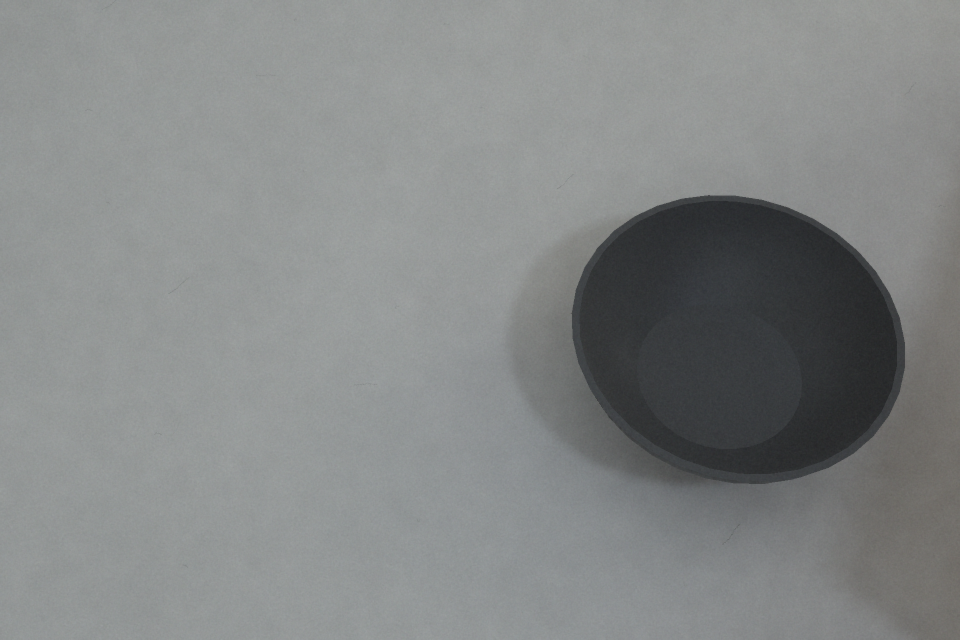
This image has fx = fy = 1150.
Prompt: Give me the depth of the bowl at (x=738, y=339). Tell me briefly.
Response: Close to 489mm.

Prompt: Guess how far point (x=900, y=303) is from the lens. Tell me briefly.
Response: Around 504mm.

Prompt: Quick one: depth of point (x=649, y=268)? Answer in a sentence.
Response: I'd say 488mm.

Prompt: Using depth, how far is the bowl at (x=738, y=339) from point (x=599, y=272)? Tell me briefly.
Response: 71mm

